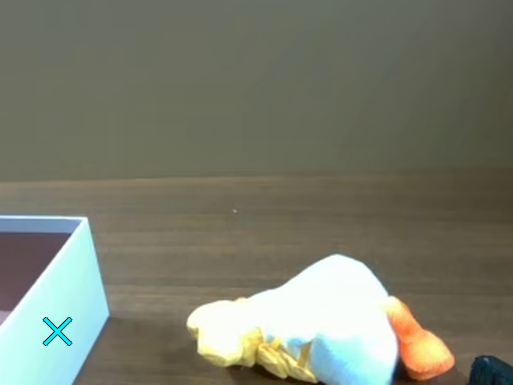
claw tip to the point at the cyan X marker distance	262 mm
